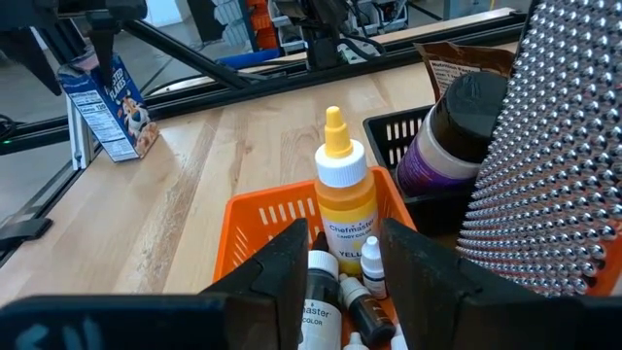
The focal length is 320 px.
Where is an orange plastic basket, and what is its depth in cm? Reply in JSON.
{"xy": [262, 212], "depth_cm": 22.6}
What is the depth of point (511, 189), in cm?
11.6
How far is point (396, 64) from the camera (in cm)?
49.2
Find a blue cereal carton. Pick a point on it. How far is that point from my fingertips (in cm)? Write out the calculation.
Where the fingertips would meet: at (342, 231), depth ≈ 10.9 cm
Blue cereal carton: at (111, 107), depth ≈ 37.1 cm
Forward = object depth - fingertip depth = 37.1 - 10.9 = 26.2 cm
Right of the fingertips ≈ -25.0 cm
Down from the fingertips ≈ -10.2 cm
Distance = √(forward² + right² + down²) = √(26.2² + (-25.0)² + (-10.2)²) = 37.6 cm
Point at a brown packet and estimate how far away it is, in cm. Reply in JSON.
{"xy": [452, 59], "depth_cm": 20.5}
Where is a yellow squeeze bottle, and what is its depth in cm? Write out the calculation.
Position in the image: (344, 183)
Edges: (317, 196), (374, 184)
Span in the image = √((374 - 317)² + (196 - 184)²) = 58 px
Real span ≈ 3.3 cm
Distance from the camera = focal length × real span / span in the image = 320 × 3.3 / 58 = 18.2 cm
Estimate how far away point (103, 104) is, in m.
0.36
